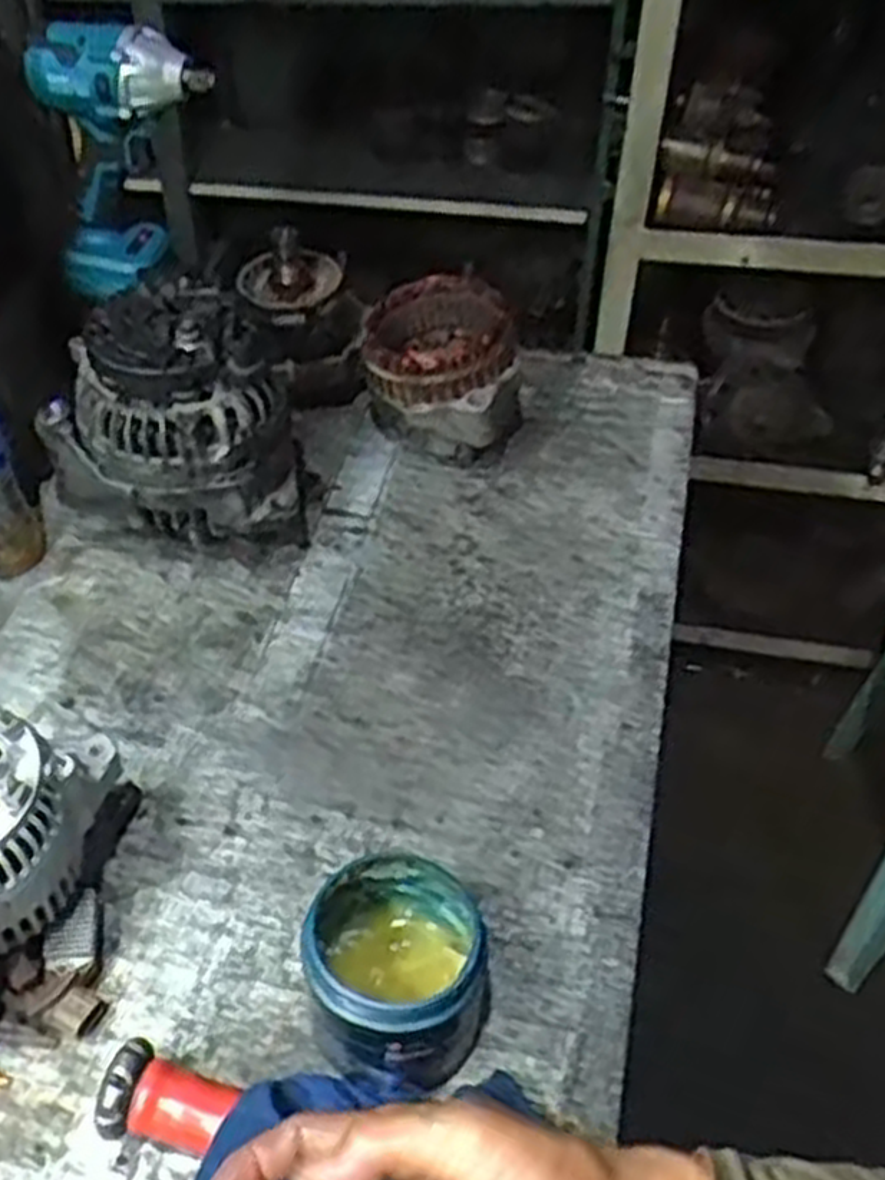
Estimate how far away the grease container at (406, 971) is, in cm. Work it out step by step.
Opposite edges: (397, 851), (397, 1080)
Real span ~ 11.9 cm
Span in pixels = 1080 - 851 = 229 px
Focal length ~ 1130 px
Distance from the camera = focal length * real span / span in pixels = 1130 * 11.9 / 229 = 58.7 cm
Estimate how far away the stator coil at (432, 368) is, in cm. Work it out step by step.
Opposite edges: (440, 273), (442, 460)
Real span ~ 15.3 cm
Span in pixels = sqrt((442 - 440)**2 + (460 - 273)**2) = 187 px
Distance from the camera = focal length * real span / span in pixels = 1130 * 15.3 / 187 = 92.5 cm
